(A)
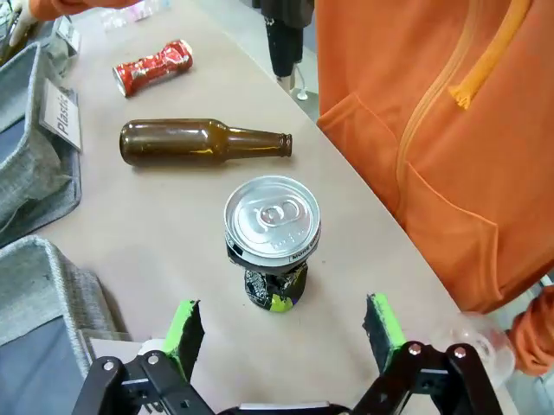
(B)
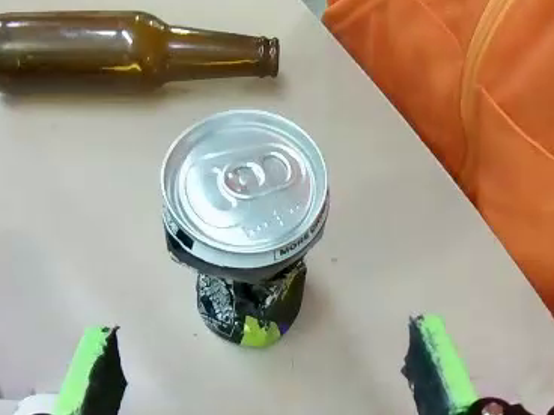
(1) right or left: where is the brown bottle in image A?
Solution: left
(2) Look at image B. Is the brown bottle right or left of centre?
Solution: left
